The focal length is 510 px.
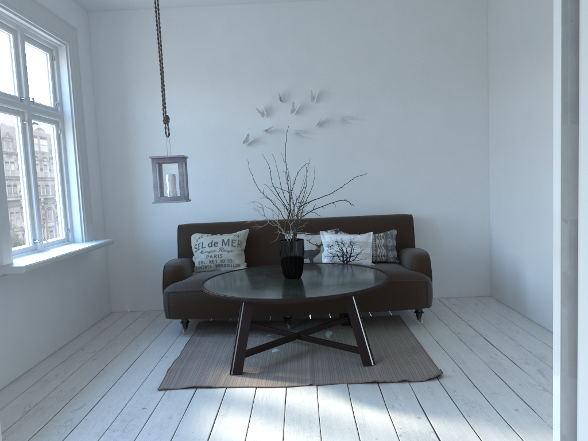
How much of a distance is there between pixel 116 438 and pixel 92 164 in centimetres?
290

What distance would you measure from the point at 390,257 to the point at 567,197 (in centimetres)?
331

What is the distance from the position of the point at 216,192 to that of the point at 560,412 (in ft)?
13.1

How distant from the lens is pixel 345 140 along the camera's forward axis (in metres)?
4.76

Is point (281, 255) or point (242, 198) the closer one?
point (281, 255)

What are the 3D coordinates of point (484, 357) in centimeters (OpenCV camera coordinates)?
(122, 82, 326)

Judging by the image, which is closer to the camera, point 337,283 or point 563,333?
point 563,333

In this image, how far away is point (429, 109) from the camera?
15.5ft

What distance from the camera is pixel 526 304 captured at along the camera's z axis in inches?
162

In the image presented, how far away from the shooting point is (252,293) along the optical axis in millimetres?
3125

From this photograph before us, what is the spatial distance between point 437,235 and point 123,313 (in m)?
3.08

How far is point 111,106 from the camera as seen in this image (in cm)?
474

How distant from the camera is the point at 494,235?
15.5 ft

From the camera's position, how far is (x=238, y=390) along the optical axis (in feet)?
9.53

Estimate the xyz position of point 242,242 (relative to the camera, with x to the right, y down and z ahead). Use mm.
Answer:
(-455, 107, 4456)

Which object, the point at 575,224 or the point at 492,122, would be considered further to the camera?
the point at 492,122

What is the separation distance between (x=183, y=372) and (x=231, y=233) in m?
1.55

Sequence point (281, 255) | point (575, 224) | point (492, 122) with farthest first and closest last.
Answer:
1. point (492, 122)
2. point (281, 255)
3. point (575, 224)

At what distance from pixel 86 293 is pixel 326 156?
2459mm

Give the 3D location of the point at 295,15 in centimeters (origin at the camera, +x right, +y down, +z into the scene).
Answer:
(1, -196, 466)

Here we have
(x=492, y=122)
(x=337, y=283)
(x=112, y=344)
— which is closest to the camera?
(x=337, y=283)

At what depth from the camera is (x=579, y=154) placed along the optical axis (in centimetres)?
106

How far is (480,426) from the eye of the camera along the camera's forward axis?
237 cm
